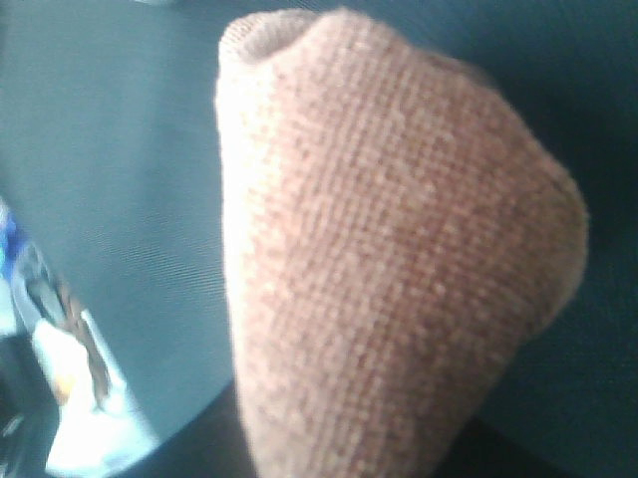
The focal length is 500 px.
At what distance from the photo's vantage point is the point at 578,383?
0.481ft

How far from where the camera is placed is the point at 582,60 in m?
0.140

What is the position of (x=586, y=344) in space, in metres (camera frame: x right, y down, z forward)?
(0.077, 0.035, 0.145)

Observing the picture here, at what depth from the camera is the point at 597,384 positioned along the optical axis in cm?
14.4

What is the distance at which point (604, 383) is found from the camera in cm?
14.3

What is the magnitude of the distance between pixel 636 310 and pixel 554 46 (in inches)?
3.02

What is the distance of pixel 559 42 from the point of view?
143 mm

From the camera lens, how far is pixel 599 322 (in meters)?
0.142

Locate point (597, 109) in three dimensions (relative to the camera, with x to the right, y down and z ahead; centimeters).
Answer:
(7.6, -3.1, 13.8)

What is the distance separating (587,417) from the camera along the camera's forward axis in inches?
5.73

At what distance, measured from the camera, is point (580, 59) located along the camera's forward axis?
0.460 ft

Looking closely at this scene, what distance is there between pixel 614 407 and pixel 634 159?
2.73 inches

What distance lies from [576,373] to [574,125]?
0.235 ft

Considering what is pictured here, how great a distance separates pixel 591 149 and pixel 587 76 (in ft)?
0.067
